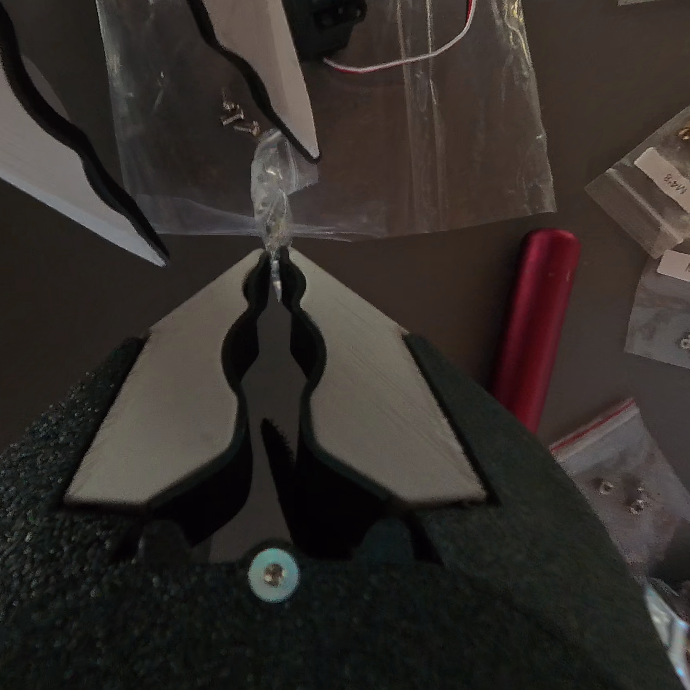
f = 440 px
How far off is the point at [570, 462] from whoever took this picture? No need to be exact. The point at [570, 462] sits about 20cm away.
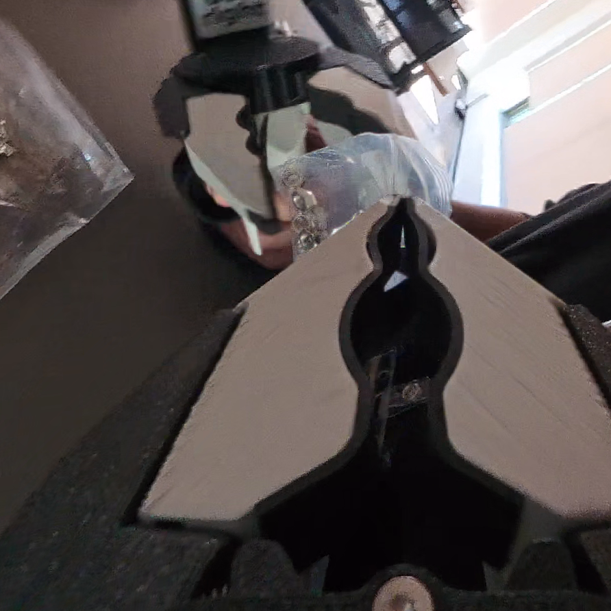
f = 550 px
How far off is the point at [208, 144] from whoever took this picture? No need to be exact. The point at [208, 144] sits about 21cm away.
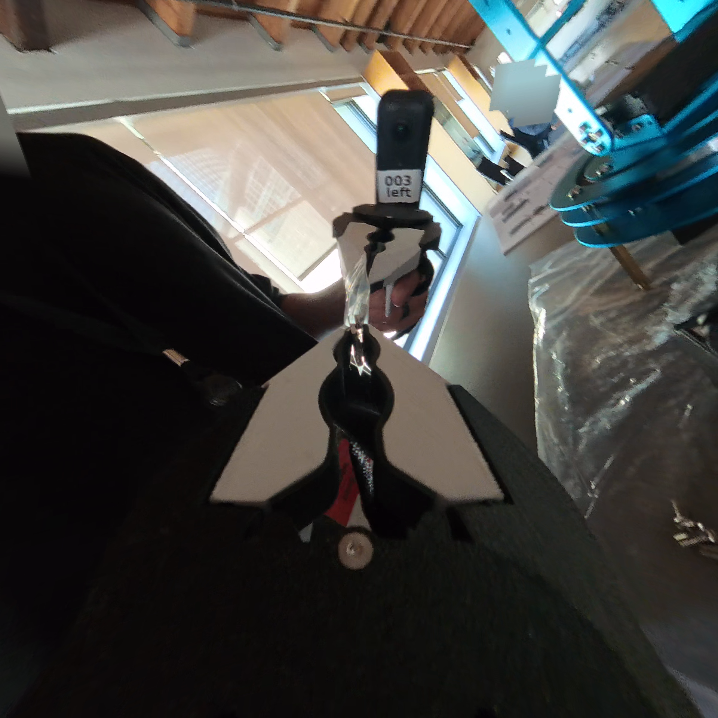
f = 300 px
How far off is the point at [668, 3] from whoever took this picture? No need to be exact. The point at [668, 3] sits about 14cm away.
